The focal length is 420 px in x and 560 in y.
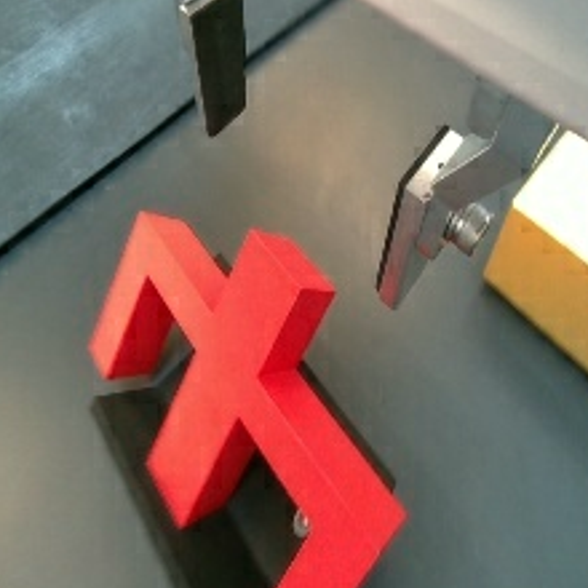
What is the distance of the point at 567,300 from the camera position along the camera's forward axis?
0.216m

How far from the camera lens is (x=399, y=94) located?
1.083 ft

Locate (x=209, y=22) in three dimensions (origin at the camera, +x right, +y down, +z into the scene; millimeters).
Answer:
(-30, -73, 145)

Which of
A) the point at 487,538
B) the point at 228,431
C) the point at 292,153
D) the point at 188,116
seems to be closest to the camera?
the point at 228,431

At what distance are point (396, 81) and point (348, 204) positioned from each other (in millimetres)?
106

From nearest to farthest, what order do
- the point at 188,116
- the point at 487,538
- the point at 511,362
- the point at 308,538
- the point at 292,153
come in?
the point at 308,538 < the point at 487,538 < the point at 511,362 < the point at 292,153 < the point at 188,116

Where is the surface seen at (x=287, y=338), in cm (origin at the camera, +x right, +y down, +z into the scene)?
(-0.3, 1.3, 16.6)

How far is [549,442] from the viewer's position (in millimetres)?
218

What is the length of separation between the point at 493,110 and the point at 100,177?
0.304 metres

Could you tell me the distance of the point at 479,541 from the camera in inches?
7.97

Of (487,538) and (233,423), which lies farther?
(487,538)

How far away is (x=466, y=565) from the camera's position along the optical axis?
0.652 feet

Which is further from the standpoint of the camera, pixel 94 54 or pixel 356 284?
pixel 94 54

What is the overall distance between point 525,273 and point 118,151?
283 millimetres

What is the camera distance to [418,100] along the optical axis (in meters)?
0.326

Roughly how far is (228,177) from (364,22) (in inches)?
6.95

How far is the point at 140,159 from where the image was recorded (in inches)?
12.64

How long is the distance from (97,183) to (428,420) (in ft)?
0.873

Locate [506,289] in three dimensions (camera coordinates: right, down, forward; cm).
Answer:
(12.4, -0.2, 24.6)

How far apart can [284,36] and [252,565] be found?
0.323 meters

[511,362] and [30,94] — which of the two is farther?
[30,94]

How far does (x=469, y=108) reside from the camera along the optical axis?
31.7 centimetres

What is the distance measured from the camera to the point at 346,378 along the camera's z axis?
239 millimetres
